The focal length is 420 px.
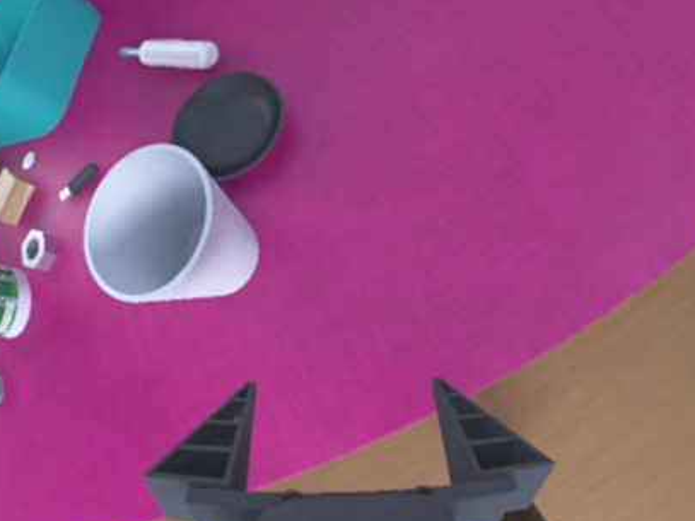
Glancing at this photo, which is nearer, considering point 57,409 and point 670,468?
point 57,409

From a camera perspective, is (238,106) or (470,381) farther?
(238,106)

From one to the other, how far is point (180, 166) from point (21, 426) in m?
0.30

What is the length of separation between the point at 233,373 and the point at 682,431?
108.5cm

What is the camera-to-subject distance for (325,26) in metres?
0.30

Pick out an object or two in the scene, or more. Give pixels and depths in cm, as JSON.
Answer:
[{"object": "cup", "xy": [166, 229], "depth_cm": 25.3}, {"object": "nut", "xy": [45, 255], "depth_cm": 28.9}, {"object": "plug", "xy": [79, 181], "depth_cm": 29.9}, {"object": "block", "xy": [9, 197], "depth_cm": 29.9}, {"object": "bowl", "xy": [229, 123], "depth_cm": 28.9}, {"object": "screwdriver", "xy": [175, 53], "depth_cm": 29.2}]

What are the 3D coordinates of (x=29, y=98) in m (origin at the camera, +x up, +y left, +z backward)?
(0.157, 0.295, -0.289)

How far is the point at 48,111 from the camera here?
1.040 feet

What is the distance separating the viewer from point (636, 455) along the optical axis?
2.466ft

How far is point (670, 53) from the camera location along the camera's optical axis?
248 mm

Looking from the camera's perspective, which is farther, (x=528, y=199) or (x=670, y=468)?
(x=670, y=468)

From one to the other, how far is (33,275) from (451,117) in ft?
1.24

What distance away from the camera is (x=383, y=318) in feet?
0.82

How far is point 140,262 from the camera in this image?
22.9 centimetres

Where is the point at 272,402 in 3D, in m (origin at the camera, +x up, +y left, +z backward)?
(-0.090, 0.048, -0.251)

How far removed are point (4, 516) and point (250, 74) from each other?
49.8 centimetres

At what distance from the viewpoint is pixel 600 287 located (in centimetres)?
23.1

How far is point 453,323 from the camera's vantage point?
0.24 metres
